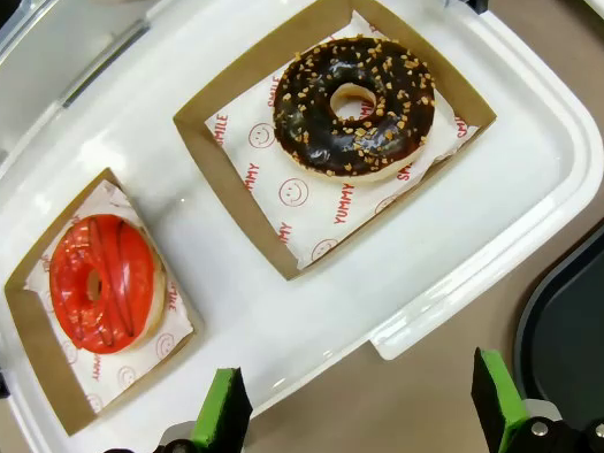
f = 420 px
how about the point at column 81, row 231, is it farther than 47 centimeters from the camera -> no
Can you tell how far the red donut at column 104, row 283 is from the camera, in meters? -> 0.236 meters
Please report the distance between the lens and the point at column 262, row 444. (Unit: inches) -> 9.3 inches
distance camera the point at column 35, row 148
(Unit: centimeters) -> 31.7 centimeters
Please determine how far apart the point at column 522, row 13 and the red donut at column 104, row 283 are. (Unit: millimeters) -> 337 millimeters
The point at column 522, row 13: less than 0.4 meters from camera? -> yes
